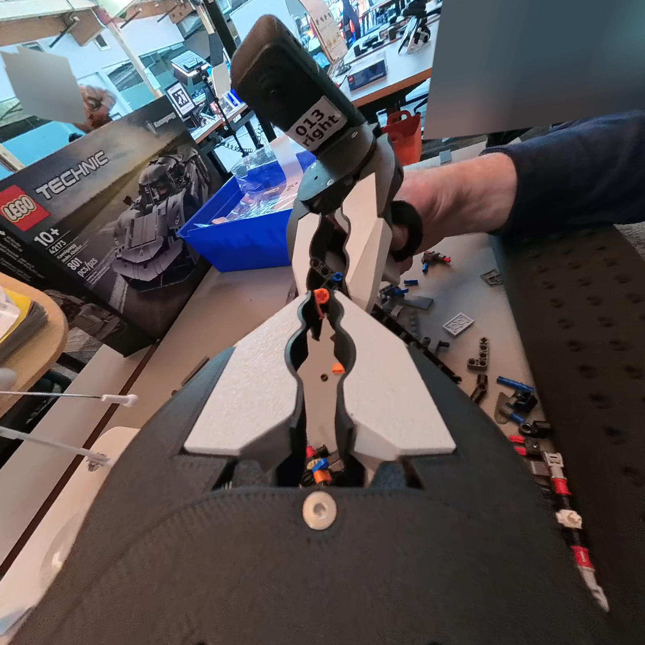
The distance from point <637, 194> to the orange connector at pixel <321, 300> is 30.9 cm.
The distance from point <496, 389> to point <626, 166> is 21.7 cm.
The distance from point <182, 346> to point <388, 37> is 276.6 cm.
